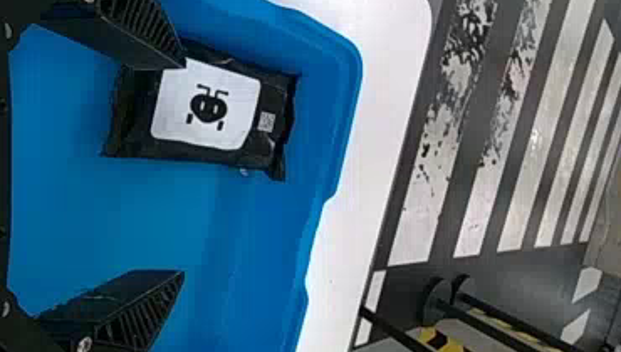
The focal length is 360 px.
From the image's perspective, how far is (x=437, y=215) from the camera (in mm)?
2106

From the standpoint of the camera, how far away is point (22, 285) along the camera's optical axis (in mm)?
233

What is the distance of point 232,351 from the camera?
326 millimetres

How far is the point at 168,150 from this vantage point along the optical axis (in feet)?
0.814

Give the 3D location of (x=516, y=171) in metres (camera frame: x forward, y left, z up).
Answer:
(2.750, -1.579, 0.033)

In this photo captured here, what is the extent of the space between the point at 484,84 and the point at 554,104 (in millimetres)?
1320

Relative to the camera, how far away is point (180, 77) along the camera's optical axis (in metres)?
0.234

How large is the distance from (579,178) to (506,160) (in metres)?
2.234

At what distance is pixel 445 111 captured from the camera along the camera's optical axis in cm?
190.2

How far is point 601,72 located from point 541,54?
172.9 centimetres

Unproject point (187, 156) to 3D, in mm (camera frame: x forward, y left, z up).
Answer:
(258, 87, 14)

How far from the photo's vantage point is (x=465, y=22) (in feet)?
5.982

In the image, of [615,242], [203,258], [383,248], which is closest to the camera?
[203,258]

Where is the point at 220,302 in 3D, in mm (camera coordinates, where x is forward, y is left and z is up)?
(332, 81, -115)

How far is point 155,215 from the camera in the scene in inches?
11.04

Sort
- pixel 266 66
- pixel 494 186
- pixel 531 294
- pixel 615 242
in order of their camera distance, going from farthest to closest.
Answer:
pixel 615 242, pixel 531 294, pixel 494 186, pixel 266 66

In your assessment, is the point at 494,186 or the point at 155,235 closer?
the point at 155,235

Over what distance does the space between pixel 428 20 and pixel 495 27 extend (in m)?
1.953

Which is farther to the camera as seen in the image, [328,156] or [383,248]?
[383,248]

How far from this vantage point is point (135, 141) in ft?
0.773

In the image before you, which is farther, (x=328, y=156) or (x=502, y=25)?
(x=502, y=25)

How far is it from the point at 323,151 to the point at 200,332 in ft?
0.661

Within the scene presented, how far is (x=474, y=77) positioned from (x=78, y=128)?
7.027 feet
